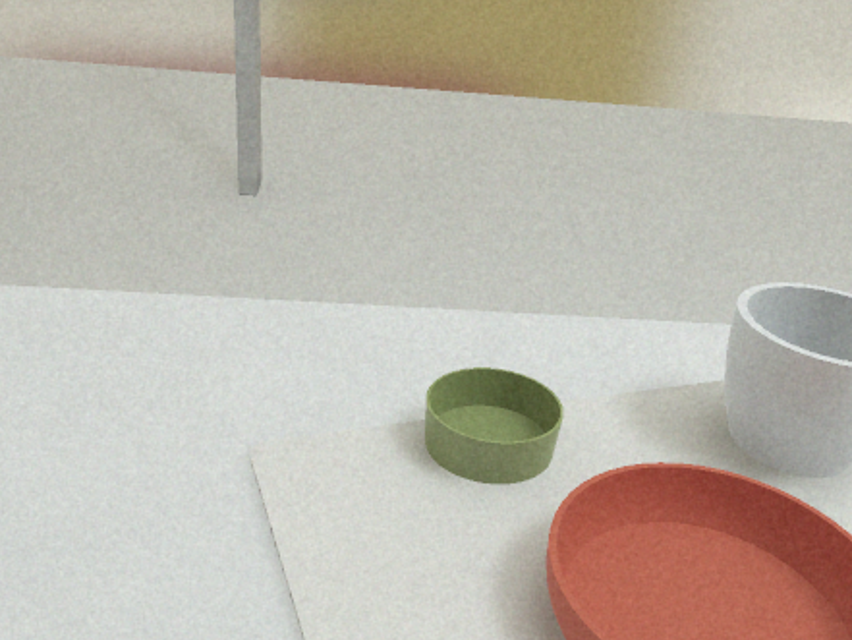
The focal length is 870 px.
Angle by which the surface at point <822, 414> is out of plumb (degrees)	8°
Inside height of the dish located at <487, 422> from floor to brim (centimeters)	1.9 centimetres
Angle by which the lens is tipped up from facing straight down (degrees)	63°
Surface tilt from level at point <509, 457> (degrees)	87°
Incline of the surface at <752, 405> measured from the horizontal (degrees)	78°
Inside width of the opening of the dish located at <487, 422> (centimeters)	5.5 centimetres
